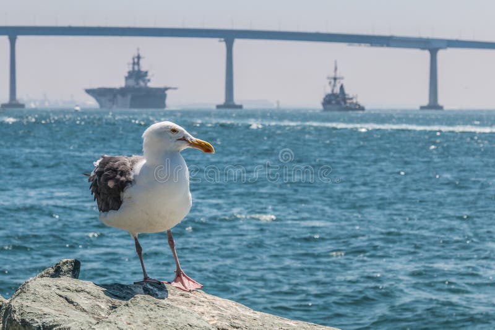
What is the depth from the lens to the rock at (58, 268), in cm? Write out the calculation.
Edge pixels: (35, 276), (78, 277)
Physical span across the line of sight ≈ 28.9 cm
Apparent span = √((78 − 35)² + (277 − 276)²) = 43 px
Focal length ≈ 710 px
Distance = focal length × physical span / apparent span = 710 × 28.9 / 43 = 477.2 cm
